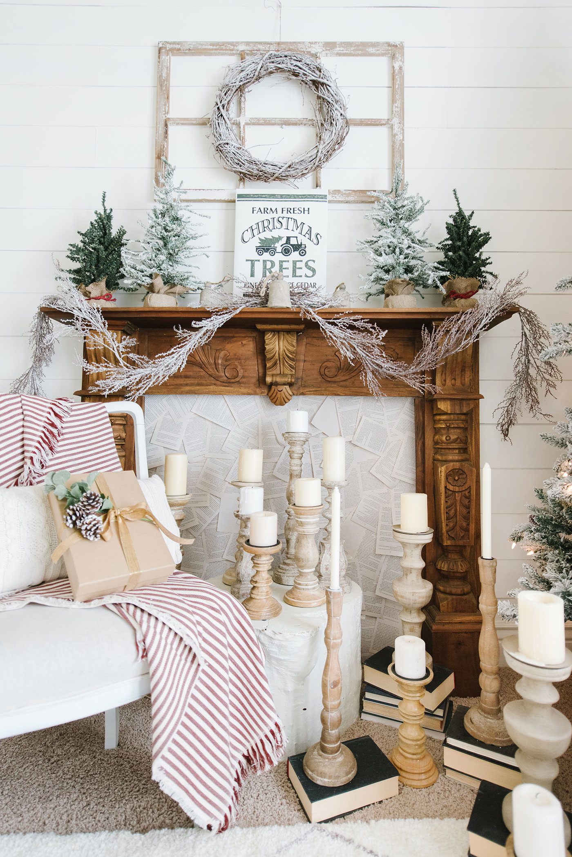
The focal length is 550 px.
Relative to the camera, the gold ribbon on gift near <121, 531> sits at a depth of 123.9 cm.
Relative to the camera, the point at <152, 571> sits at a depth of 121.6 cm.
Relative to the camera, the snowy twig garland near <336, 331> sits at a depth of 174.4 cm.
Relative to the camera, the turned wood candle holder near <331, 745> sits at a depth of 124.2 cm.
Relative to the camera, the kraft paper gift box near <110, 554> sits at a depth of 119.8 cm.
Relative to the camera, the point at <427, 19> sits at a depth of 212.0 cm.
